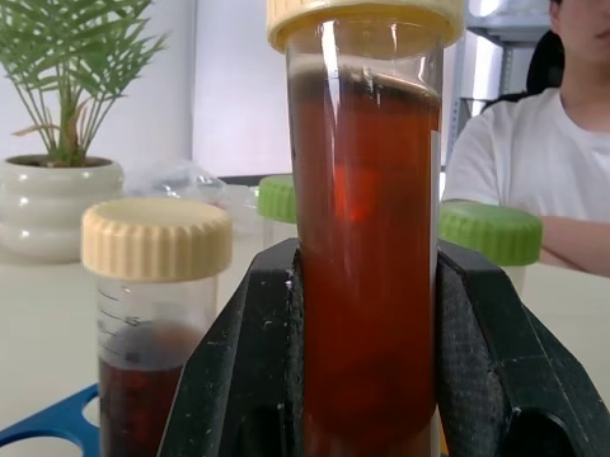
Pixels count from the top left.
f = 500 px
the potted palm seen at (x=67, y=102) compared to the spot at pixel (x=341, y=131), nearer:
spot at pixel (x=341, y=131)
measured depth of the spot at pixel (x=529, y=108) (centimetres):
83.2
range to the spot at pixel (x=48, y=6) (centimetres):
35.6
the spot at pixel (x=61, y=163) distance from viewpoint (centimetres):
42.3
d(the potted palm seen at (x=67, y=102), the spot at pixel (x=308, y=72)) (centimetres):
39.6
the spot at pixel (x=48, y=6)–the spot at pixel (x=341, y=131) distance (centimetres):
36.8
distance from camera to the spot at pixel (x=341, y=238) (centimetres):
7.7
